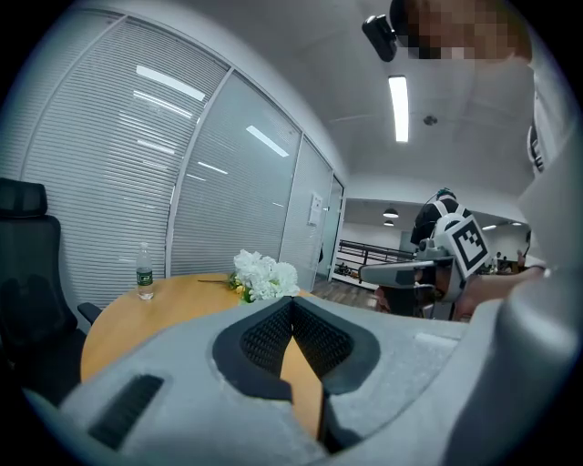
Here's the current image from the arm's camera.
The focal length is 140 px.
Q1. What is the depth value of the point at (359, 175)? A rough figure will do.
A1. about 321 cm

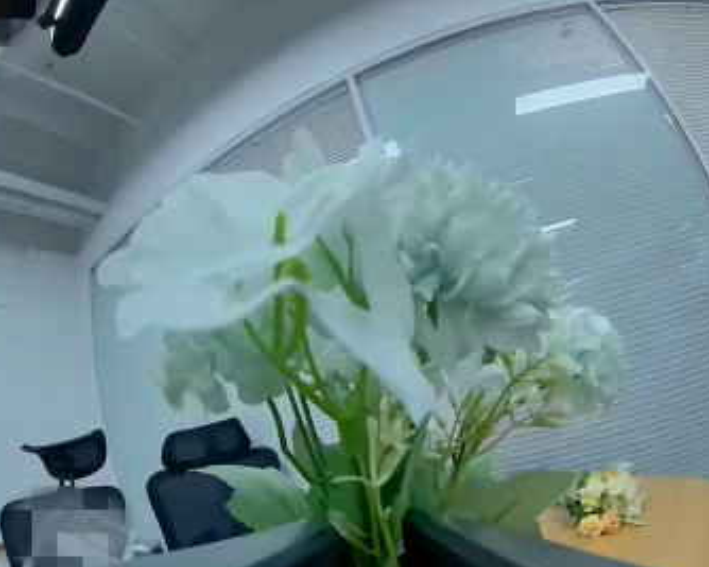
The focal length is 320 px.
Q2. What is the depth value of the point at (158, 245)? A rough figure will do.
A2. about 10 cm

